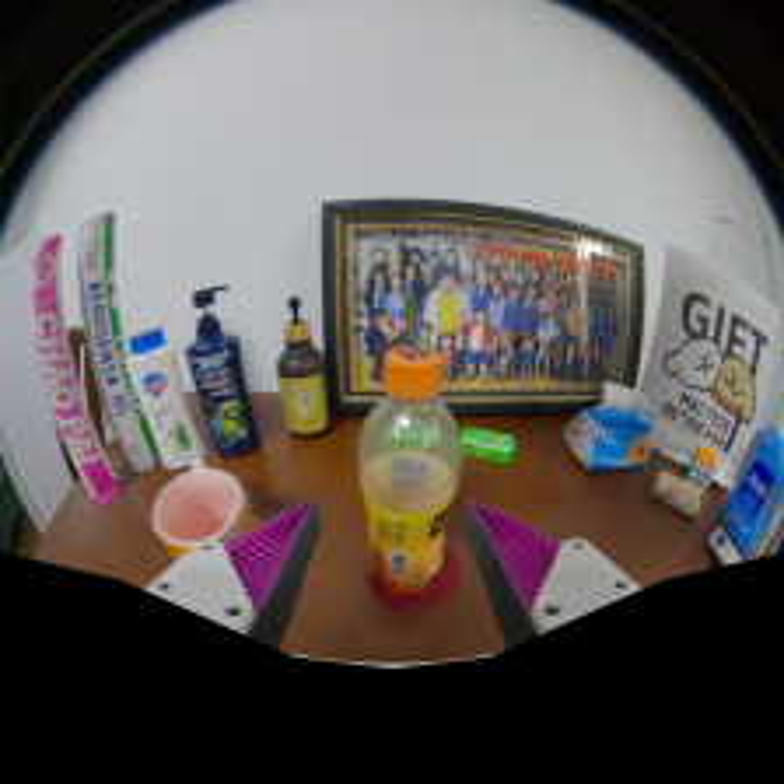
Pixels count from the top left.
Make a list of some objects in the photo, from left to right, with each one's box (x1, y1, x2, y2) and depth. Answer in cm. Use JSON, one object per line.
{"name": "white bottle", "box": [126, 329, 206, 469], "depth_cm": 30.8}
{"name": "pink cup", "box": [150, 462, 256, 556], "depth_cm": 24.4}
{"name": "dark blue pump bottle", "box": [186, 287, 259, 455], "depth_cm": 34.1}
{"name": "brown pump bottle", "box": [276, 298, 329, 434], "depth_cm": 40.5}
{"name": "framed group photo", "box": [322, 200, 644, 413], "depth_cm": 46.6}
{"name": "orange juice bottle", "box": [360, 346, 462, 595], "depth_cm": 15.9}
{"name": "green plastic pack", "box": [462, 427, 514, 462], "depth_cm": 40.5}
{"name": "blue tissue pack", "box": [564, 382, 654, 469], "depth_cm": 35.2}
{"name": "blue package", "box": [588, 410, 651, 469], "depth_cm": 35.3}

